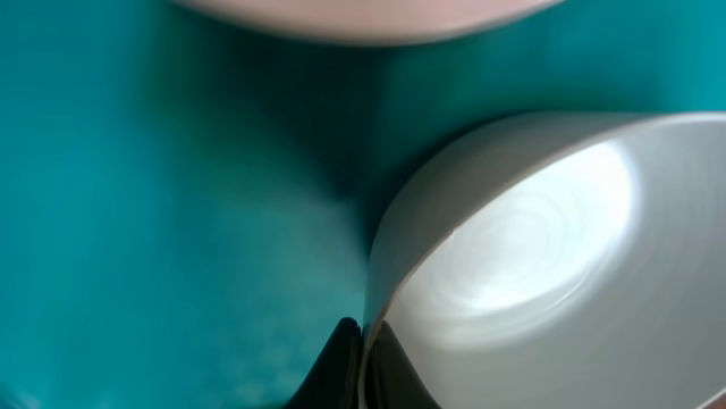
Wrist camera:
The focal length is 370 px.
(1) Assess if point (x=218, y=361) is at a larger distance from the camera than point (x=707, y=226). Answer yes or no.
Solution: yes
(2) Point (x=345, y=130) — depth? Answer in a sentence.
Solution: It's roughly 10.6cm from the lens.
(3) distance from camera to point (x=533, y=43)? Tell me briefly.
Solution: Roughly 9.8cm from the viewpoint.
